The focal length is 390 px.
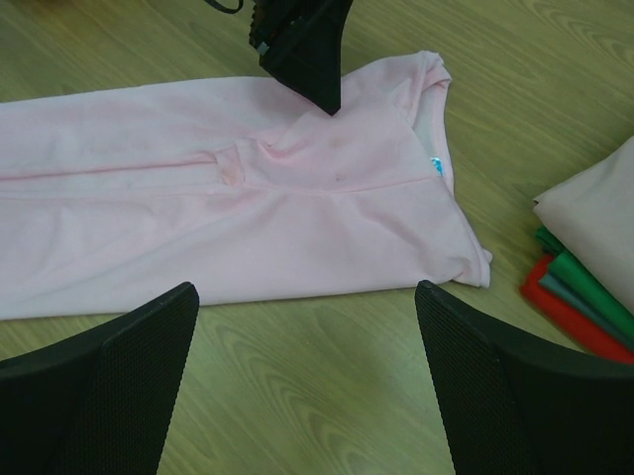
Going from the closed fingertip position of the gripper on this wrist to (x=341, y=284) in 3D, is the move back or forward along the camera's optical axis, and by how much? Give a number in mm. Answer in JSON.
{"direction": "forward", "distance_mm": 188}

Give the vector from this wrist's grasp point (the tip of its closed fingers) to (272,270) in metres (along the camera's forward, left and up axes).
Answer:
(0.197, 0.035, -0.008)

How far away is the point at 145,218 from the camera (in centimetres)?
37.0

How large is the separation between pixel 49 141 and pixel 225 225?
22.3 cm

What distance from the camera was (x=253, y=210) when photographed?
1.177 feet

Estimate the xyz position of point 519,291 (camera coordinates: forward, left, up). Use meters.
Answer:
(0.322, -0.167, -0.043)

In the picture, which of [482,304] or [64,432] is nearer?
[64,432]

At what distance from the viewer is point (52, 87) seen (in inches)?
16.90

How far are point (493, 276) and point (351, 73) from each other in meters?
0.233

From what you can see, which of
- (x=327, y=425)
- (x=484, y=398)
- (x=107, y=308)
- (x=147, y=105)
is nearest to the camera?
(x=484, y=398)

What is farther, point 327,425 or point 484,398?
point 327,425

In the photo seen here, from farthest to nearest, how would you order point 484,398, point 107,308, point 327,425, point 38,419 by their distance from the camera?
point 107,308 → point 327,425 → point 484,398 → point 38,419

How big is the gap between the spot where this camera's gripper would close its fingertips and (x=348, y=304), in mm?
190

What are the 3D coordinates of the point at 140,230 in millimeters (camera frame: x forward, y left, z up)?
(368, 171, 9)

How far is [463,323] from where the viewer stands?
10.1 cm

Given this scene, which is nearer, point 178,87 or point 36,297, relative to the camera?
point 36,297

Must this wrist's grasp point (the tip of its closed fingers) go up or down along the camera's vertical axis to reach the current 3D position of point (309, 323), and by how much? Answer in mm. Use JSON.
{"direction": "down", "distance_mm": 52}

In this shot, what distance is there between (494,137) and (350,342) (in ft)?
0.764

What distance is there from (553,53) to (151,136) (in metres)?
0.412

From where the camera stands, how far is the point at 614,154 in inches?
10.81

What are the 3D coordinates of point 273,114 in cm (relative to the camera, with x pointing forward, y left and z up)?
(38.7, 4.6, 12.5)

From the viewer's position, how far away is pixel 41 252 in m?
0.374

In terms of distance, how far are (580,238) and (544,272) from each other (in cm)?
5.0

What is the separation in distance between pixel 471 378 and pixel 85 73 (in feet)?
1.639

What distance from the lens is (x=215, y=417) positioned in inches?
12.55

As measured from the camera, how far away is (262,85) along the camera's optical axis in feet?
1.302

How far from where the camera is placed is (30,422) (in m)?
0.065
